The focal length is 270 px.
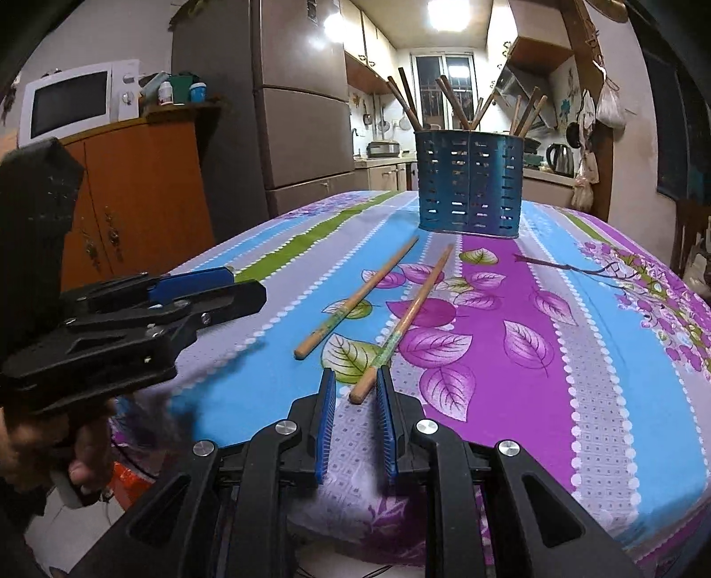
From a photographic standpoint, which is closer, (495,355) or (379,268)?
(495,355)

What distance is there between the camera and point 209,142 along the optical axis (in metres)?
0.798

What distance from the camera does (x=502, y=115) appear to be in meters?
2.280

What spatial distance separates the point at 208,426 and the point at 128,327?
0.065 m

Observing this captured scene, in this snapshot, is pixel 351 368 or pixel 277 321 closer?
pixel 351 368

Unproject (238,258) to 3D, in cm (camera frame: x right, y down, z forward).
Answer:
(-14.9, -5.7, 32.9)

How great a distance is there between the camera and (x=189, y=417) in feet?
0.383

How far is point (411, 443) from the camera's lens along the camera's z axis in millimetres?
75

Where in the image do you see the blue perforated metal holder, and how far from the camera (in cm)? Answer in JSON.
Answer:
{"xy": [468, 184], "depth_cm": 30.7}

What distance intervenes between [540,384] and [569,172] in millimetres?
1776

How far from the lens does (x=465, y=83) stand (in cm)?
236.2

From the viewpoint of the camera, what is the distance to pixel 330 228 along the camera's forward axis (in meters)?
0.402

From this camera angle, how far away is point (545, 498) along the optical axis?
0.141ft

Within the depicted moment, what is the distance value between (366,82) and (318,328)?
298.8 centimetres

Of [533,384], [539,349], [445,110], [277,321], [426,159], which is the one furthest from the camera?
[445,110]

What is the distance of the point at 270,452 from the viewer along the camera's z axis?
6.6cm

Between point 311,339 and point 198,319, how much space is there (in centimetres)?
7.2

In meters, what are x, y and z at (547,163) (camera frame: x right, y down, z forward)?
(1.261, -0.908, 1.279)
